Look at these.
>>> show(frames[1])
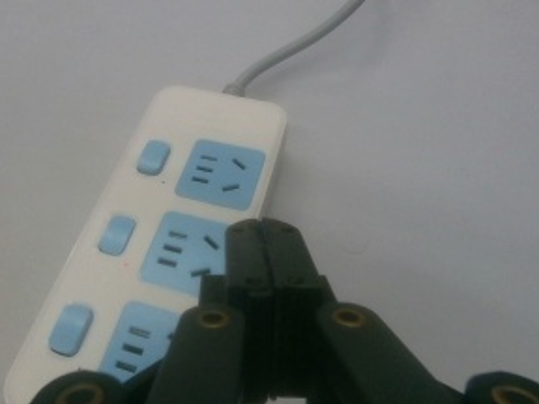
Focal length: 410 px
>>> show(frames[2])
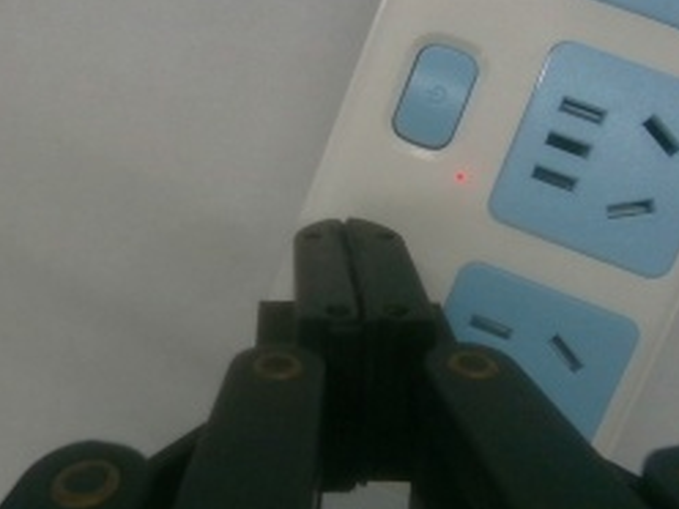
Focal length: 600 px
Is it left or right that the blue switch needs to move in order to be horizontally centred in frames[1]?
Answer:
right
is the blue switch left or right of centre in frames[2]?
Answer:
right
